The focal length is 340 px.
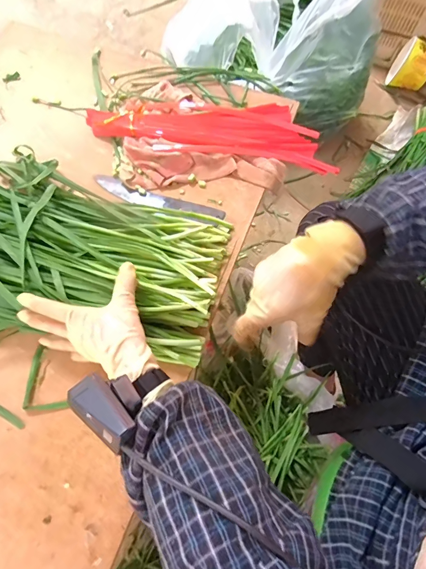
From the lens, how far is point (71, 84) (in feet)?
2.026

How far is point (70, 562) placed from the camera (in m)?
0.379

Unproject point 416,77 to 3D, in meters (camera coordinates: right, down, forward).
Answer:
(0.632, -0.641, 1.050)

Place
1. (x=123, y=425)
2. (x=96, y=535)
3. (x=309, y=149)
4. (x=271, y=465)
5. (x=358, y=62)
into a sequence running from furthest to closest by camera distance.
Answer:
(x=358, y=62)
(x=271, y=465)
(x=309, y=149)
(x=96, y=535)
(x=123, y=425)

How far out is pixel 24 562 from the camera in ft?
1.245

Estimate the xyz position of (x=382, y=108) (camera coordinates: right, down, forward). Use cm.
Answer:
(53.8, -55.9, 107.6)

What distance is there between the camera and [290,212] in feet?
3.168

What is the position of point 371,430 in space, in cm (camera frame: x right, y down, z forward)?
(18.4, 16.9, 39.3)

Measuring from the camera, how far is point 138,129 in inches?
21.46

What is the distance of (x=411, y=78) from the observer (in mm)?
1064

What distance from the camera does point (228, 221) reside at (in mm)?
521

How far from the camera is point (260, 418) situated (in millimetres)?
676

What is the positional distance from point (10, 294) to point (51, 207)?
0.141 m

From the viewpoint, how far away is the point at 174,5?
3.988 feet

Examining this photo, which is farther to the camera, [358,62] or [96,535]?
[358,62]

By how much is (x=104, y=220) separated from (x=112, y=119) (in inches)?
7.97

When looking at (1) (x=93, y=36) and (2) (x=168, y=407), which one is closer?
(2) (x=168, y=407)

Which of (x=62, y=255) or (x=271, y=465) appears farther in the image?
(x=271, y=465)

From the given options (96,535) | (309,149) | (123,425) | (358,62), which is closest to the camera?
(123,425)

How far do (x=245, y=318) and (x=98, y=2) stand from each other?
1457mm

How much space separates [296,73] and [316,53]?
66 mm

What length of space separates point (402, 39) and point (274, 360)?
1.102 m

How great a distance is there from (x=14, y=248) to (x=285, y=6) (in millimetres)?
962
